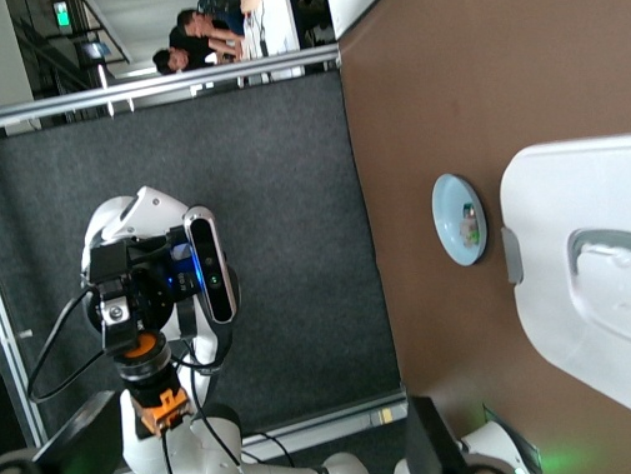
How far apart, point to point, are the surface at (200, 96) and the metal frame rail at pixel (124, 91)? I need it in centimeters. Approximately 23.1 centimeters
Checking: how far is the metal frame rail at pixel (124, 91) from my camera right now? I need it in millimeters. Approximately 1385 millimeters
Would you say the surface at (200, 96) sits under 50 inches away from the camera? Nope
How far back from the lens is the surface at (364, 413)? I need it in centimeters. Approximately 164.9 centimeters
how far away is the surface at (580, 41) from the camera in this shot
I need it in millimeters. Approximately 580 millimeters
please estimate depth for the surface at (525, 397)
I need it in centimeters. Approximately 90.2 centimeters
